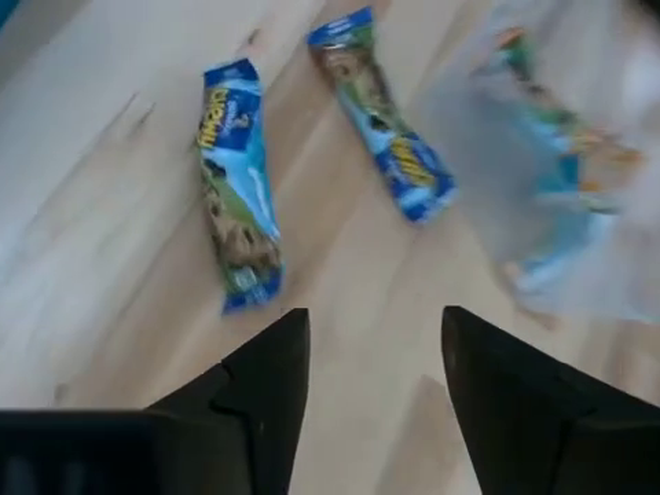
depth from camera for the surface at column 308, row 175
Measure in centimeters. 26.0 centimetres
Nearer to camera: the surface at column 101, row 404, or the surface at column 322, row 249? the surface at column 101, row 404
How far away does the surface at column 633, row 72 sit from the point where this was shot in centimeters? 41.8 centimetres
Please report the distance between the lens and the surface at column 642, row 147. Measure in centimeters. 40.2 centimetres
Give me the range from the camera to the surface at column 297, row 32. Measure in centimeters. 27.5 centimetres
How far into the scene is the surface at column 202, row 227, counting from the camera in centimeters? 23.1 centimetres
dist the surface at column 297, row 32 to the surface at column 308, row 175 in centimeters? 9.2 centimetres
